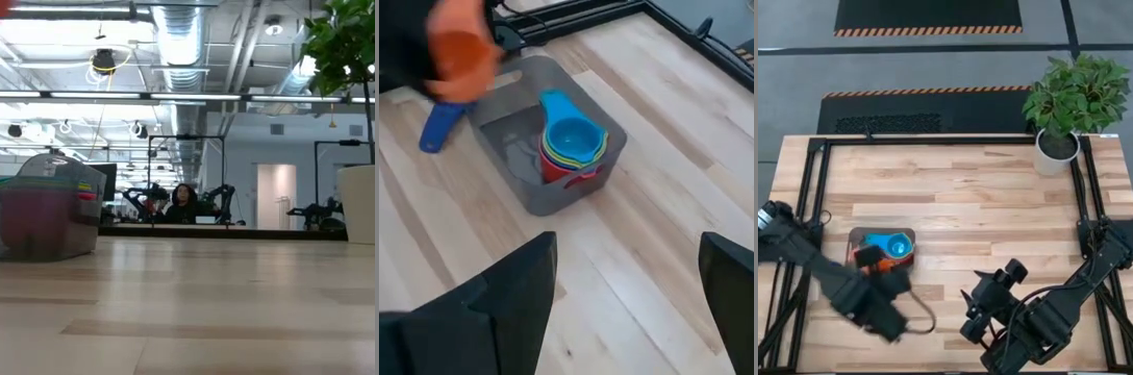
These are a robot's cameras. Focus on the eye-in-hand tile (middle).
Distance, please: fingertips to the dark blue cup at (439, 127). ~427 mm
